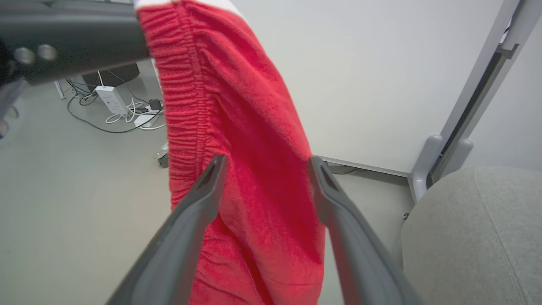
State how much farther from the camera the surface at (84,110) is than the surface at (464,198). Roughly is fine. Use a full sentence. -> Compared with the surface at (464,198), the surface at (84,110) is farther from the lens by 1014 mm.
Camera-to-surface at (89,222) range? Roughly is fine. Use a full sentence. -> The surface at (89,222) has a depth from the camera of 657 mm.
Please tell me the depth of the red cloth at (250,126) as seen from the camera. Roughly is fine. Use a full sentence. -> From the lens, the red cloth at (250,126) is about 108 mm away.
